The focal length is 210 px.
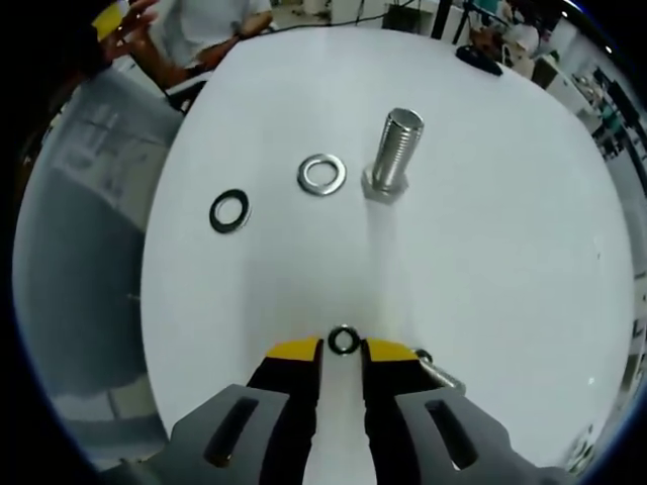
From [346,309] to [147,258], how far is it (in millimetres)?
173

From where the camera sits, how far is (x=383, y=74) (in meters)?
0.183

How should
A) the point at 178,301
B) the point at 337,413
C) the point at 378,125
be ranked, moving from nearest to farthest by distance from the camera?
the point at 337,413 < the point at 178,301 < the point at 378,125

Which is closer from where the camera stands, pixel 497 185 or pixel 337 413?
pixel 337 413

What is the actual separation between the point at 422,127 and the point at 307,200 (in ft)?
0.287

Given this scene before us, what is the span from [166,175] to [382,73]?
259mm

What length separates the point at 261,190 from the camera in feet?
0.479

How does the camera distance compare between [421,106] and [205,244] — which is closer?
[205,244]

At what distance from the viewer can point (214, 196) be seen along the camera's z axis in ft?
0.482

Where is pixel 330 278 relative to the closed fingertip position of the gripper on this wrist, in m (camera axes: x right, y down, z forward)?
(-0.005, -0.043, 0.004)

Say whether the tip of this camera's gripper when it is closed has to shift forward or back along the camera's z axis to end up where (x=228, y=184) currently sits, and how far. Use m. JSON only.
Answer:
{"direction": "forward", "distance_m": 0.024}

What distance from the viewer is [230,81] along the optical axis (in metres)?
0.191

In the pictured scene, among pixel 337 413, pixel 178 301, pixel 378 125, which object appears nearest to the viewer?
pixel 337 413

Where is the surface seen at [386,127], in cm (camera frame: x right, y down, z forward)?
(2.6, -5.6, 8.8)

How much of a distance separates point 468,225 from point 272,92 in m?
0.223

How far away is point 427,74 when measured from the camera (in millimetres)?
186

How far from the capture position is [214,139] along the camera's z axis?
0.163 m

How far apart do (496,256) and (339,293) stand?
0.406 ft

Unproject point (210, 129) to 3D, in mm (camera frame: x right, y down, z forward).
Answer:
(-121, -117, 167)

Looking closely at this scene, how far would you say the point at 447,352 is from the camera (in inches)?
4.48

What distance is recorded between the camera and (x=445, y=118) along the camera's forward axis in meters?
0.163

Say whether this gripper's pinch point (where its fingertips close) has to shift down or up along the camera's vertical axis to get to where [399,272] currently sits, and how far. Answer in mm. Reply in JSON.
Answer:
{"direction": "up", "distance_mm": 46}

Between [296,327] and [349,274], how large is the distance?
0.151 feet

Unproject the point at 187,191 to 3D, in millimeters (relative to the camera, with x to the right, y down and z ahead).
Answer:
(-123, -47, 150)

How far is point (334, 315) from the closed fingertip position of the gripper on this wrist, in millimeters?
21

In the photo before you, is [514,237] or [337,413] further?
[514,237]

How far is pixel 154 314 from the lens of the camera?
0.410 ft
